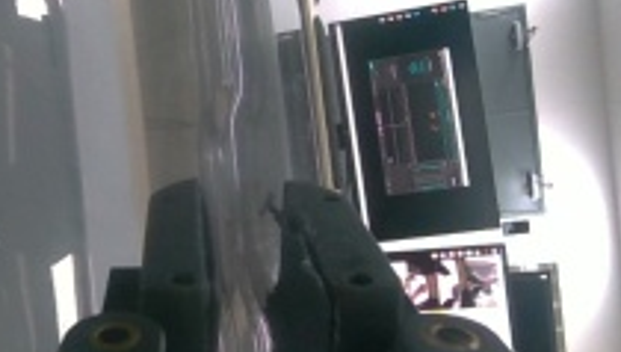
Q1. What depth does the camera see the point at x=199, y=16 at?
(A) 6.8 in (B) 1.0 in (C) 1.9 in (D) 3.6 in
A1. D

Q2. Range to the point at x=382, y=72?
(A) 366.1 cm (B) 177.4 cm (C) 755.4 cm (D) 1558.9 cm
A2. B

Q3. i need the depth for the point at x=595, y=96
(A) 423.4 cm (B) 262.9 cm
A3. A

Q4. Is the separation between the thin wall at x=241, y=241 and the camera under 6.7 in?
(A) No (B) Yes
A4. B

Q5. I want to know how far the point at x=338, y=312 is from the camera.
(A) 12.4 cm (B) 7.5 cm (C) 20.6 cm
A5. B

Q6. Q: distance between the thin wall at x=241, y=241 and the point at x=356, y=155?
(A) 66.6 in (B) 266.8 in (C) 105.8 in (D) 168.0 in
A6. A

